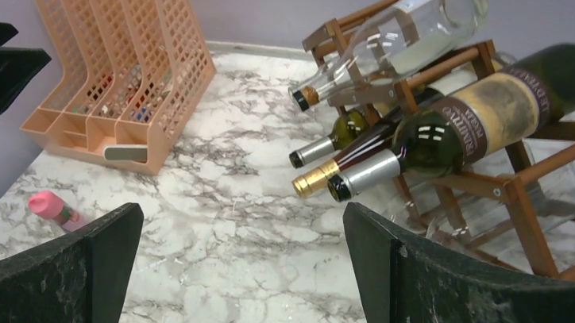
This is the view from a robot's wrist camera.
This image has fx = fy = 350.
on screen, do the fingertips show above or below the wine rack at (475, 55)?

Below.

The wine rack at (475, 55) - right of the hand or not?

Yes.

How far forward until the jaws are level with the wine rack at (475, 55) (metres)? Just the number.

0.271

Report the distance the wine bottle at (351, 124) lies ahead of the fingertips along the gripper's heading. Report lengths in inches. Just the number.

12.5

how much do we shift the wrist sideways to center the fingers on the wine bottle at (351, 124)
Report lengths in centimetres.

right: 15.6

